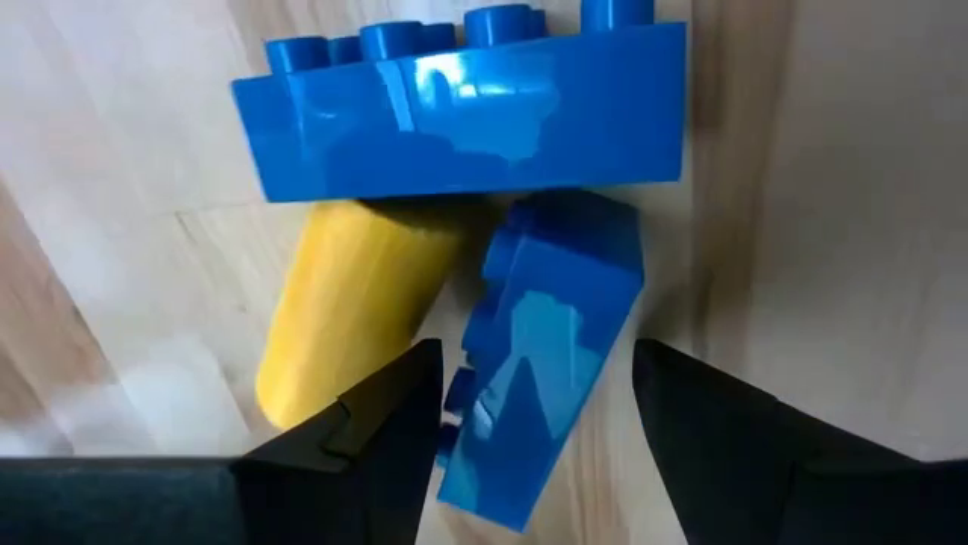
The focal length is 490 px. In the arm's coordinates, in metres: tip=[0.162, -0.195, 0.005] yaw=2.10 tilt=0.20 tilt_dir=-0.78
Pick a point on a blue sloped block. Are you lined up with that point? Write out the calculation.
Blue sloped block: pixel (545, 377)
Going straight down, the gripper lands at: (533, 363)
Error right in the picture ≈ 0.004 m
Error up in the picture ≈ 0.013 m, after correcting for the viewing angle (in raw pixels, the point is below the landing spot)
Picture right, in the arm's axes = (cos(yaw), sin(yaw)) = (cos(2.10), sin(2.10)) = (-0.505, 0.863)
Picture up, in the arm's axes = (-sin(yaw), cos(yaw)) = (-0.863, -0.505)
Move = error right · picture right + error up · picture up = 0.004 · (-0.505, 0.863) + 0.013 · (-0.863, -0.505) = (-0.013, -0.003) m
Goal = tip + move = (0.162, -0.195) + (-0.013, -0.003) = (0.149, -0.198) m
Length of the move = √((-0.013)² + (-0.003)²) = 0.013 m
Lined up (within 0.02 m)? 0.013 < 0.02, so yes
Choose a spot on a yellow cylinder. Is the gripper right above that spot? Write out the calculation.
Yellow cylinder: pixel (348, 303)
Going straight down, the gripper lands at: (533, 363)
Error right in the picture ≈ -0.030 m
Error up in the picture ≈ 0.024 m
Picture right, in the arm's axes = (cos(yaw), sin(yaw)) = (cos(2.10), sin(2.10)) = (-0.505, 0.863)
Picture up, in the arm's axes = (-sin(yaw), cos(yaw)) = (-0.863, -0.505)
Move = error right · picture right + error up · picture up = -0.030 · (-0.505, 0.863) + 0.024 · (-0.863, -0.505) = (-0.006, -0.038) m
Goal = tip + move = (0.162, -0.195) + (-0.006, -0.038) = (0.156, -0.233) m
Length of the move = √((-0.006)² + (-0.038)²) = 0.038 m
Lined up (within 0.02 m)? 0.038 ≥ 0.02, so no
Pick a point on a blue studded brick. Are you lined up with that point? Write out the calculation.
Blue studded brick: pixel (471, 105)
Going straight down, the gripper lands at: (533, 363)
Error right in the picture ≈ -0.006 m
Error up in the picture ≈ 0.057 m
Picture right, in the arm's axes = (cos(yaw), sin(yaw)) = (cos(2.10), sin(2.10)) = (-0.505, 0.863)
Picture up, in the arm's axes = (-sin(yaw), cos(yaw)) = (-0.863, -0.505)
Move = error right · picture right + error up · picture up = -0.006 · (-0.505, 0.863) + 0.057 · (-0.863, -0.505) = (-0.046, -0.034) m
Goal = tip + move = (0.162, -0.195) + (-0.046, -0.034) = (0.116, -0.229) m
Length of the move = √((-0.046)² + (-0.034)²) = 0.057 m
Lined up (within 0.02 m)? 0.057 ≥ 0.02, so no
